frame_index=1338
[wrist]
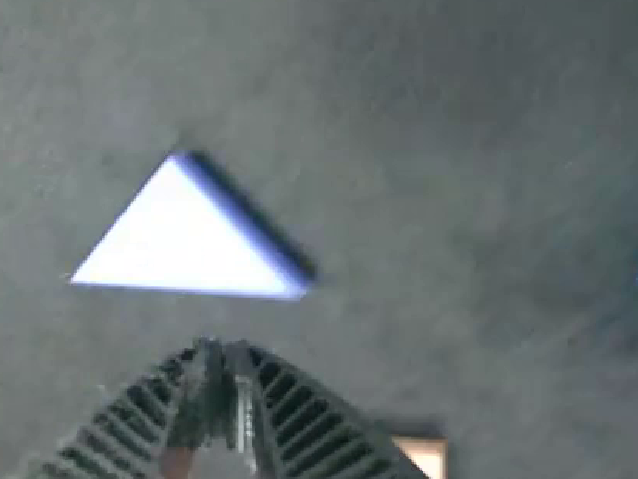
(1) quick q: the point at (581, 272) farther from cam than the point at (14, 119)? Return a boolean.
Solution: False
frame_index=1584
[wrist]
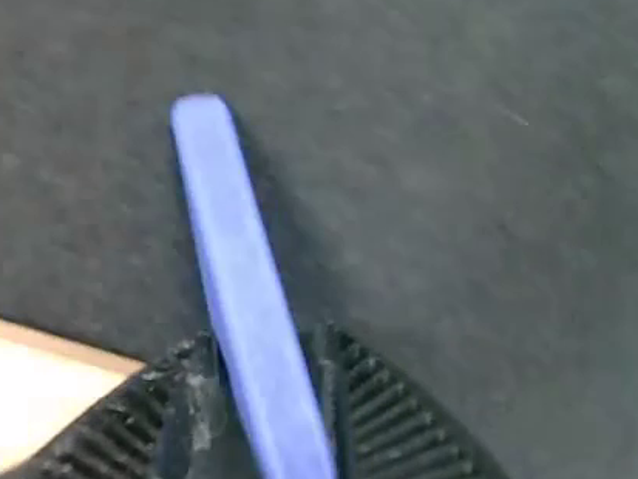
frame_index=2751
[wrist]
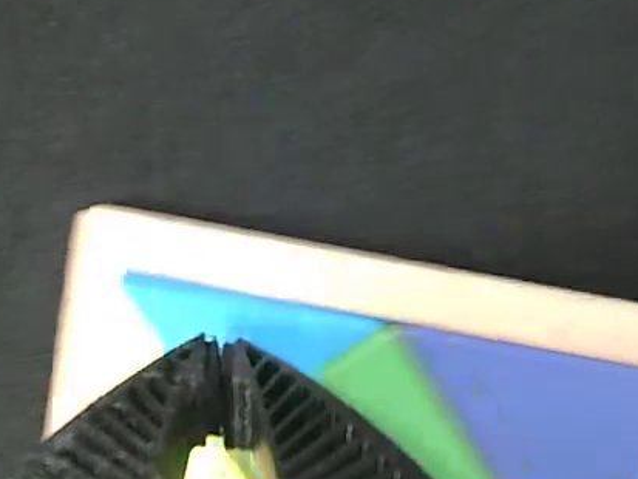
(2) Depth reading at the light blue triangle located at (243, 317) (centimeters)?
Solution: Approx. 14.0 centimeters
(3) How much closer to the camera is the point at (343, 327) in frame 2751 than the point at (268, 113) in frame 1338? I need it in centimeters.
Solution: 4.2 centimeters
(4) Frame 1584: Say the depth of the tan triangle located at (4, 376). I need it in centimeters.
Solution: Approx. 11.8 centimeters
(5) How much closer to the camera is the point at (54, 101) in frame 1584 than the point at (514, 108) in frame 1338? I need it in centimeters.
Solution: 5.2 centimeters
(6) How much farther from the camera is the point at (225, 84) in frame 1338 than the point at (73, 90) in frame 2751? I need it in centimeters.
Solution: 3.9 centimeters
